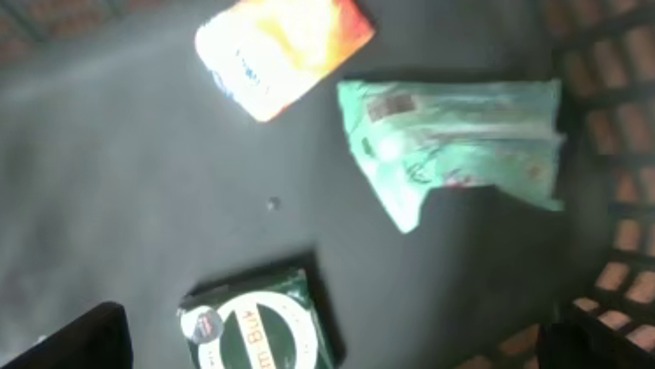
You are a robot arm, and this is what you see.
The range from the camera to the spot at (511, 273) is 325 millimetres.
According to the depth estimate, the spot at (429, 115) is 287 millimetres from the camera.
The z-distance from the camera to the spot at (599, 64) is 287 millimetres.
